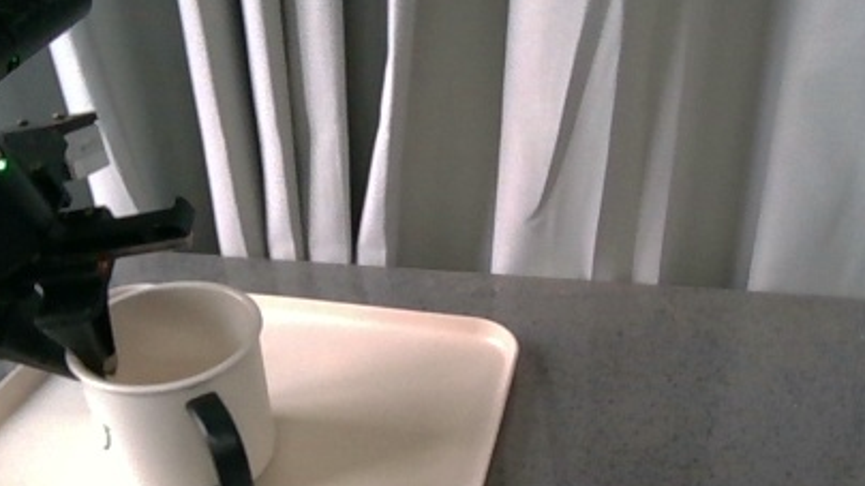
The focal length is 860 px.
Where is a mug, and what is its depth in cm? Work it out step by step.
Pixel: (185, 416)
Opposite edges: (91, 414), (265, 391)
Apparent size = sqrt((265 - 91)^2 + (414 - 391)^2) = 176 px
Actual size ≈ 8.2 cm
Distance from the camera = focal length * actual size / apparent size = 860 * 8.2 / 176 = 40.1 cm
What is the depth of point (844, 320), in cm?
59.0
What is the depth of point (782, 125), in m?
0.55
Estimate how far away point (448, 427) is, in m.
0.49
